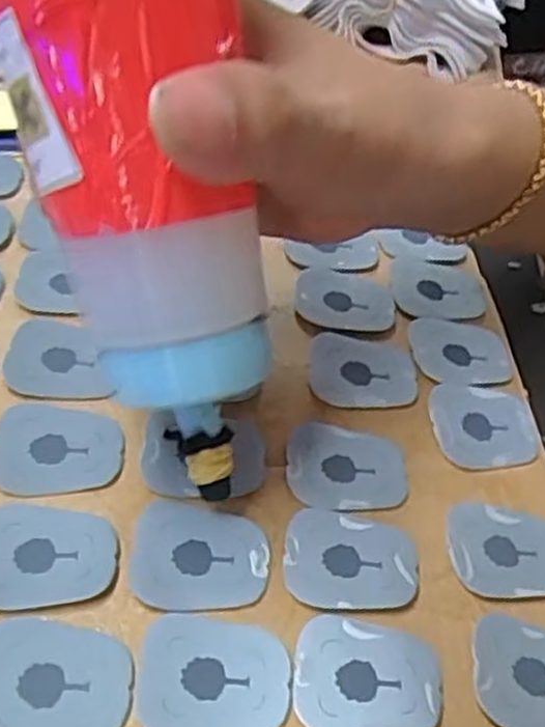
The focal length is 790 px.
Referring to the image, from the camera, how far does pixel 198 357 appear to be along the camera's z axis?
0.621 ft

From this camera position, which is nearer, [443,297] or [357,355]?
[357,355]

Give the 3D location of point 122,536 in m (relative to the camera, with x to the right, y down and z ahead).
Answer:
(-0.043, 0.050, 0.219)

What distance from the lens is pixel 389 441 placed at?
0.263 metres

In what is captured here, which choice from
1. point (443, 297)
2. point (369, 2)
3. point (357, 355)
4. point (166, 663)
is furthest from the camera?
point (369, 2)

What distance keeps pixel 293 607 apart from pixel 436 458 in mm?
80

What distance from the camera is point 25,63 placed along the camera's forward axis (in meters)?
0.173

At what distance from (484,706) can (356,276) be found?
17.8cm

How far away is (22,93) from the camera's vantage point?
0.177 metres

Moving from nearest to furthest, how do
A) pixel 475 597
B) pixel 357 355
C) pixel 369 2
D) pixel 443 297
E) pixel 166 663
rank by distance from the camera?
pixel 166 663 → pixel 475 597 → pixel 357 355 → pixel 443 297 → pixel 369 2

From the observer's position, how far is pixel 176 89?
16.2cm

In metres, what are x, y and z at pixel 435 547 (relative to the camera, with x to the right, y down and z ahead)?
(0.050, 0.056, 0.236)

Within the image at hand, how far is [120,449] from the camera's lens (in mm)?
242

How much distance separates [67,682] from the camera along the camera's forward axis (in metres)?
0.185

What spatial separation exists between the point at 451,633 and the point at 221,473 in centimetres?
7.9

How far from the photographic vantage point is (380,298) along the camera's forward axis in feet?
1.033

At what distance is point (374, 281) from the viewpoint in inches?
12.74

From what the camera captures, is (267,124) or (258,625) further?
(258,625)

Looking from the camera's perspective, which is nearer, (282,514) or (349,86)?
(349,86)

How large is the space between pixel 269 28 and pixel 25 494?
14.0 centimetres

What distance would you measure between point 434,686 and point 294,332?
0.140 metres

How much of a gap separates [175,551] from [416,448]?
0.303 feet

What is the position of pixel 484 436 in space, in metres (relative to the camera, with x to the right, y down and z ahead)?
(0.073, 0.026, 0.275)
